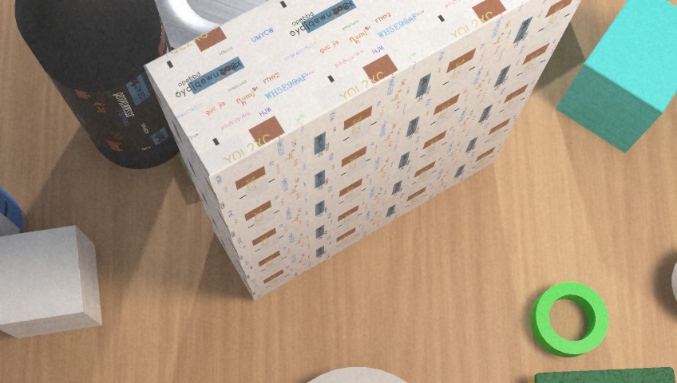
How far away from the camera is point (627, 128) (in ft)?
2.285

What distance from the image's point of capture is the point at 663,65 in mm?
659

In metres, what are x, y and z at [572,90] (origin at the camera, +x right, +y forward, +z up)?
(0.165, 0.700, 0.071)

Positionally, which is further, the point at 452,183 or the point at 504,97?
the point at 452,183

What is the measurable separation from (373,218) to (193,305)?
142 mm

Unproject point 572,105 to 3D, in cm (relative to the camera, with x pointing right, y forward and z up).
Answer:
(16.9, 72.0, 6.2)

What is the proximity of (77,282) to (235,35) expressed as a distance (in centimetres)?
27.4

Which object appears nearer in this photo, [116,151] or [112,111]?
[112,111]

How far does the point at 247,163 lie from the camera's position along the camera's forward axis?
1.388 feet

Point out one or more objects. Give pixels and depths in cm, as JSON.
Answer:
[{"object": "box", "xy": [627, 74], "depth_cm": 65.7}]

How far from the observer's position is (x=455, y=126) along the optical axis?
0.568 metres

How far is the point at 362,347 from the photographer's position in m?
0.689

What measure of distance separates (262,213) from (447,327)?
23.5cm

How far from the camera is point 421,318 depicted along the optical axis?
2.281ft

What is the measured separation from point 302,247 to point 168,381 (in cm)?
14.2

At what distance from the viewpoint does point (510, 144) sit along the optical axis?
28.84 inches

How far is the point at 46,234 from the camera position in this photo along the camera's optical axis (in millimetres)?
648

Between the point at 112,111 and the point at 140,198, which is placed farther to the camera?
the point at 140,198
